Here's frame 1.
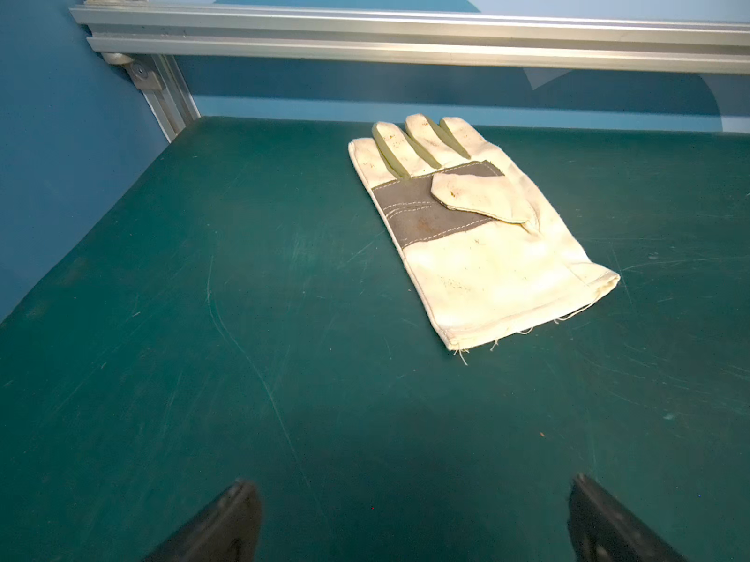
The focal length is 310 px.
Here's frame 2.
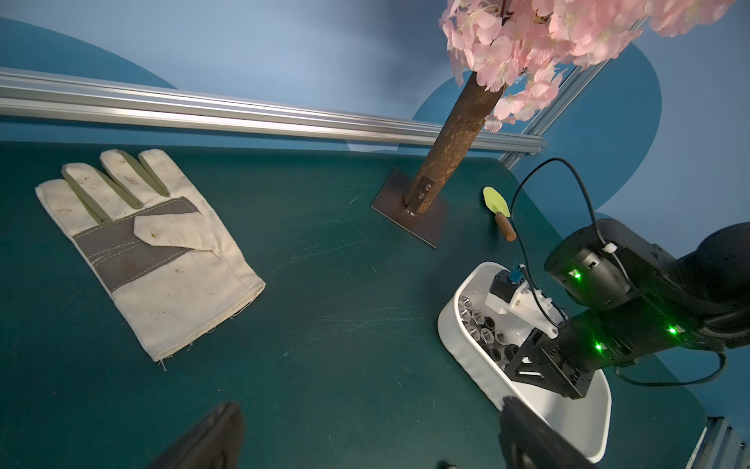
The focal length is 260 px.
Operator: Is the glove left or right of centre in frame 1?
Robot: right
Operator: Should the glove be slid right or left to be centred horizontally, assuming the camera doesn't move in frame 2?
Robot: right
